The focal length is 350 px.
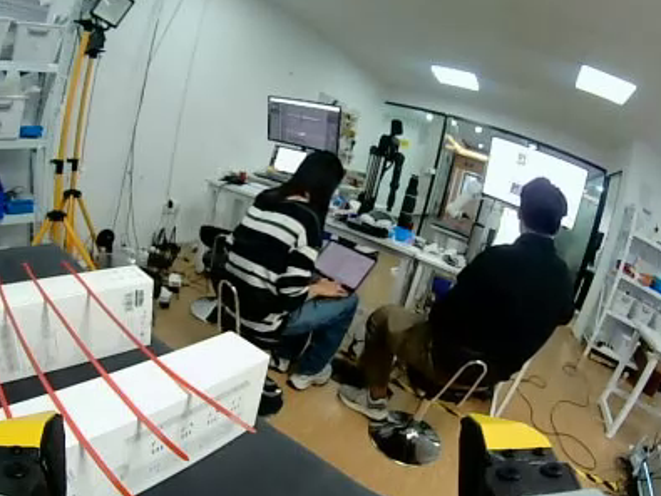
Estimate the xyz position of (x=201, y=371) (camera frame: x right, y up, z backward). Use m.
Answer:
(-0.116, -0.114, -0.296)

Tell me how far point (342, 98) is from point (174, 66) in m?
2.796

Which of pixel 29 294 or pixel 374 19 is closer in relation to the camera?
pixel 29 294

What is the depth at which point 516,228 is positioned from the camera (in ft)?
6.207

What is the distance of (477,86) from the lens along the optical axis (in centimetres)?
413.0

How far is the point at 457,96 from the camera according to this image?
16.261 ft

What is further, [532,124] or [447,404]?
[532,124]

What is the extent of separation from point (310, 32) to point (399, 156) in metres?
1.844

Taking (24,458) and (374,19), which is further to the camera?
(374,19)

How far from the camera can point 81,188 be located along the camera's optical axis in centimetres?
207.8

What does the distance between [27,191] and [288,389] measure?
6.699 ft

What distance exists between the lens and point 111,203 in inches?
92.67

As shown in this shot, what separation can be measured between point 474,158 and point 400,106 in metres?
1.543

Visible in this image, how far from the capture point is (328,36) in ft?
12.788

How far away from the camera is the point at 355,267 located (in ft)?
5.424

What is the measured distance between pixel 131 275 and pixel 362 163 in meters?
5.697

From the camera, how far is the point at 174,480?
0.268 meters

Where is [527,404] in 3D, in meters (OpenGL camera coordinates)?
(1.417, -1.020, -1.988)

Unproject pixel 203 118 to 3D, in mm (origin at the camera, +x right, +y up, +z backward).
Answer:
(-1104, 1194, -2892)

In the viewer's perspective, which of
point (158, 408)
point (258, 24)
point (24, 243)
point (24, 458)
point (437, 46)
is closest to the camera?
point (24, 458)

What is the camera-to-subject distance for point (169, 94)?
2.508 meters

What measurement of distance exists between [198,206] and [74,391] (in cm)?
319.9

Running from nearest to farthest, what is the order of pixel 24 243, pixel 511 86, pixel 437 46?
pixel 24 243 → pixel 437 46 → pixel 511 86
